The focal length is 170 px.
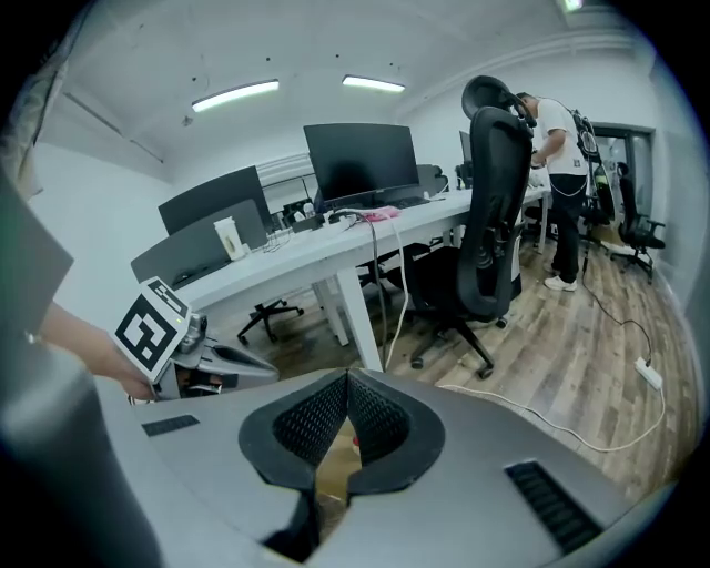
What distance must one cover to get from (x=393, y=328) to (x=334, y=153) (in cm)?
107.8

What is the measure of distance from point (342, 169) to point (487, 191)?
0.602 metres

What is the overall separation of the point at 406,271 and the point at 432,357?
21.30 inches

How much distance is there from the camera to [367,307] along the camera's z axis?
4.712ft

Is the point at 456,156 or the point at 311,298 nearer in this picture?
the point at 311,298

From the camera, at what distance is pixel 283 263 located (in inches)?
12.54

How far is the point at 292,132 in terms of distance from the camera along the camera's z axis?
95.71 inches

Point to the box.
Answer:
[330,467]

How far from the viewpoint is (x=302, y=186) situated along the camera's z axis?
3.219m

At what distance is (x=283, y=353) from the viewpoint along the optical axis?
116.7 cm

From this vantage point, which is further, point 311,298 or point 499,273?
point 311,298

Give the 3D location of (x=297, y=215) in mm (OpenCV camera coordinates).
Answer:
(-484, -599, 1361)

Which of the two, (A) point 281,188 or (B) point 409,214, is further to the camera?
(A) point 281,188

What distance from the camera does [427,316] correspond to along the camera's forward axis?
98.5 centimetres

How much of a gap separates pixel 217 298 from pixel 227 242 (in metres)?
0.473

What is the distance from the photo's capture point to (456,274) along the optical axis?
502 millimetres

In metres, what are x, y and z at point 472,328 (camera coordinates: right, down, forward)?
(0.738, 0.276, 0.902)

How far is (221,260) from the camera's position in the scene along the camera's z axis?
70.7 cm
